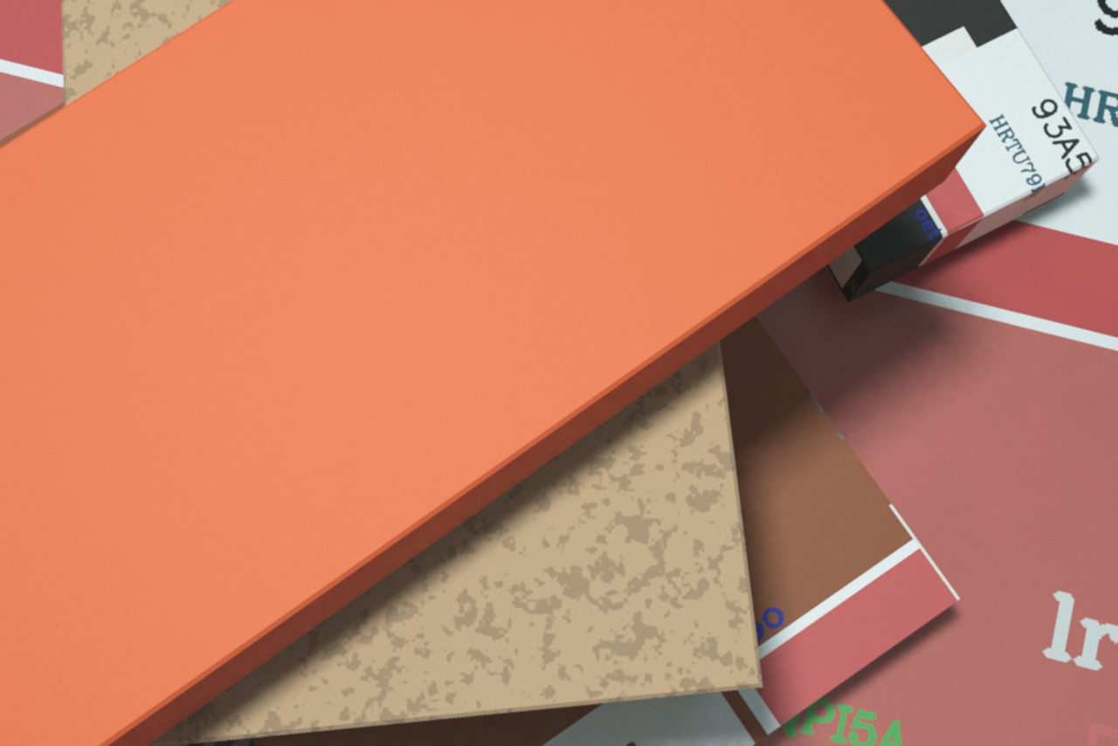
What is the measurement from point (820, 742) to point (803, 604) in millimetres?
43

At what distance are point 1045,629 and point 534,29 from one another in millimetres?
221

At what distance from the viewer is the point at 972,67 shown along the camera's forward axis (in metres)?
0.377

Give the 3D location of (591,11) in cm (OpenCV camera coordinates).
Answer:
(0.6, -6.8, 26.2)

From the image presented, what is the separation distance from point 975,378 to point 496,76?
19.1 cm

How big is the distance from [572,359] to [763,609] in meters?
0.132

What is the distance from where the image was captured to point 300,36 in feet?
0.858

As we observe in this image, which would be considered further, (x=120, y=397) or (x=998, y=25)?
(x=998, y=25)

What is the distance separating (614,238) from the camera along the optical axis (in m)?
0.253

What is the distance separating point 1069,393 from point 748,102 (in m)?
0.178

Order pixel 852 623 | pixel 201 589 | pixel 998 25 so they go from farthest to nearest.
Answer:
pixel 998 25
pixel 852 623
pixel 201 589

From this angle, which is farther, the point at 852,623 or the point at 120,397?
the point at 852,623

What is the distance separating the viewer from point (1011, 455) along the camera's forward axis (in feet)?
1.263

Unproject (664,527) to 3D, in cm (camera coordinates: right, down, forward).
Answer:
(2.1, 3.0, 27.3)

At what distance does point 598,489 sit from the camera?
0.275 meters

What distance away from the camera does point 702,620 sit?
0.883 ft

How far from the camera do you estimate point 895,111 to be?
0.846 ft

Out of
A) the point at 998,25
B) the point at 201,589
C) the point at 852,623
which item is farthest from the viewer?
the point at 998,25

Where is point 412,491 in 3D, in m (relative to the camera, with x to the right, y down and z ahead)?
(-0.025, 0.021, 0.243)

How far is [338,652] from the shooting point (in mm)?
268

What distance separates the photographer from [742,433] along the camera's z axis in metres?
0.363

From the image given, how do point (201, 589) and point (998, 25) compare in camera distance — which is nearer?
point (201, 589)

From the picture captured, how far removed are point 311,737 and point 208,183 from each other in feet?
0.509
